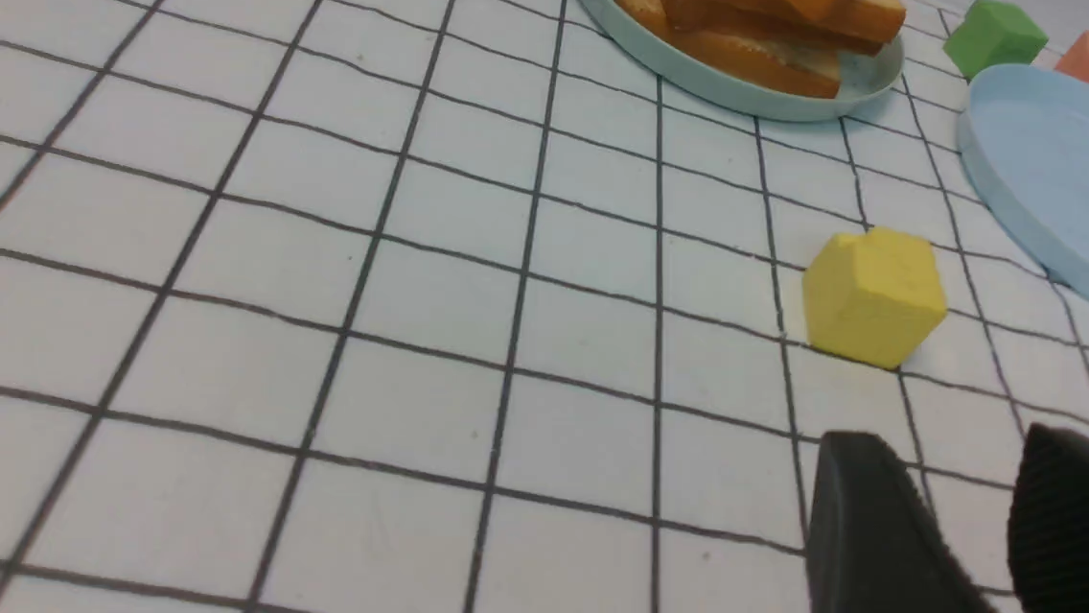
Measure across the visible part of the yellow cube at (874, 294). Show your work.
Physical size ≈ 5.5 cm
Endpoints: (802, 275), (945, 314)
Apparent size = √((945 − 802)² + (314 − 275)²) = 148 px
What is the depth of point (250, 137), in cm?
27.4
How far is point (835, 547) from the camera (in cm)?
9.9
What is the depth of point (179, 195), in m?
0.247
